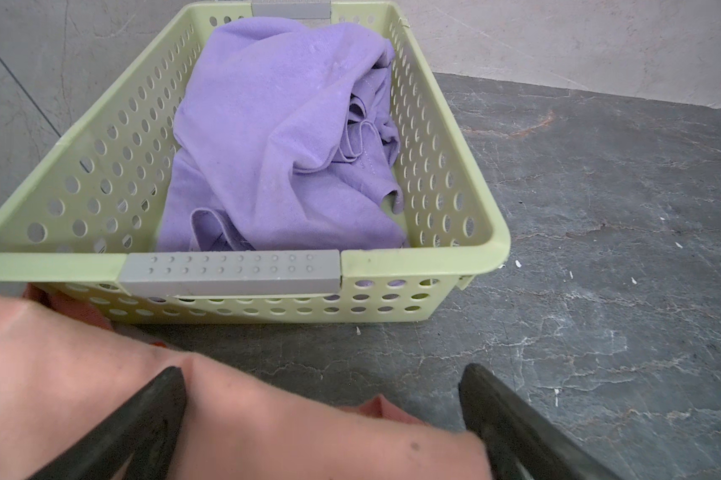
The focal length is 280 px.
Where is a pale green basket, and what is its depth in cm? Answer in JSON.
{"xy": [78, 217], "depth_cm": 14.8}
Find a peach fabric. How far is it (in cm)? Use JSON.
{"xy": [25, 374], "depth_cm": 9.2}
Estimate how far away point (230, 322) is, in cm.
16.9
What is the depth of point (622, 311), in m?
0.178
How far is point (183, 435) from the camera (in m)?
0.082
